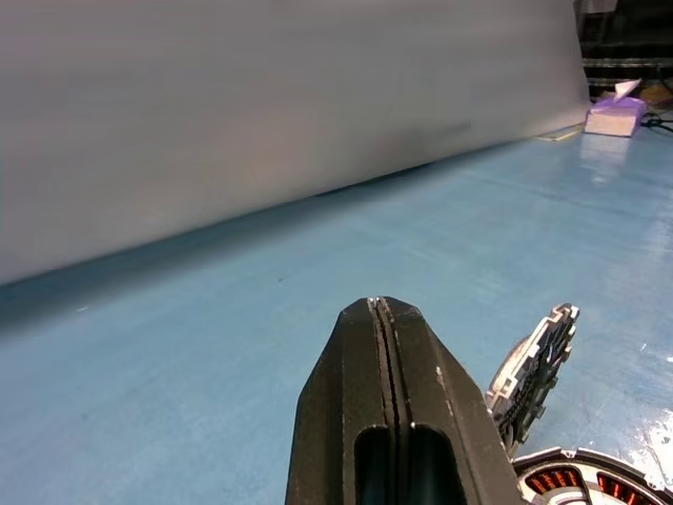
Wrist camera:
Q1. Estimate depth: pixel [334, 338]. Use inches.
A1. 3.2

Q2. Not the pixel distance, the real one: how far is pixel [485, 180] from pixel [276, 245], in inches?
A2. 14.0

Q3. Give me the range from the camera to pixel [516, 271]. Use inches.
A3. 15.9

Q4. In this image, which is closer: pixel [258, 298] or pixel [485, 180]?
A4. pixel [258, 298]

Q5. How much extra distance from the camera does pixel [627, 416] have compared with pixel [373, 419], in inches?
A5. 7.8

